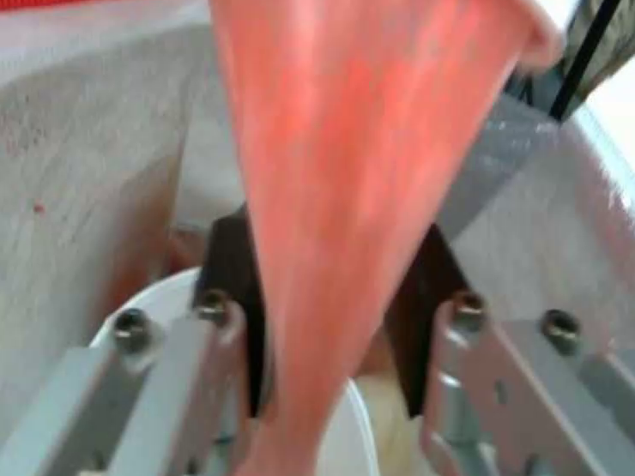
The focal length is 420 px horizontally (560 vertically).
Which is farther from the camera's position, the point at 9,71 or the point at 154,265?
the point at 154,265

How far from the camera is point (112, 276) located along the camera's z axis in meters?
0.288

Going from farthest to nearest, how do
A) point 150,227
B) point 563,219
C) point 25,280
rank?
point 150,227 > point 563,219 > point 25,280

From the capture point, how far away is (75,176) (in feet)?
0.702

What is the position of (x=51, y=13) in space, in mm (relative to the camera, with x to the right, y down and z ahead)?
(-105, -67, 153)

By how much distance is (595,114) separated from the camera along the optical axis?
0.230 meters

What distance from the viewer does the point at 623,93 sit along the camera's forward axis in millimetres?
222

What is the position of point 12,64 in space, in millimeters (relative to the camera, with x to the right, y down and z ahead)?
(-120, -51, 153)

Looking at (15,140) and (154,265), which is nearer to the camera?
(15,140)

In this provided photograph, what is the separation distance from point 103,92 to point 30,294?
0.094m

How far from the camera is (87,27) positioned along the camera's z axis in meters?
0.169

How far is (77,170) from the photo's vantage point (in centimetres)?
21.3

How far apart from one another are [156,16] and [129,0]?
0.056ft

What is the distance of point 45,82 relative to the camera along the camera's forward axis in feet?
0.554

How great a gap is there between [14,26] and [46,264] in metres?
0.110

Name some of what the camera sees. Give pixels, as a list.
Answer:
- red cup [355,167]

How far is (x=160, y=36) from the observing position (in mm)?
200

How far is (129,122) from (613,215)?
26.4 centimetres
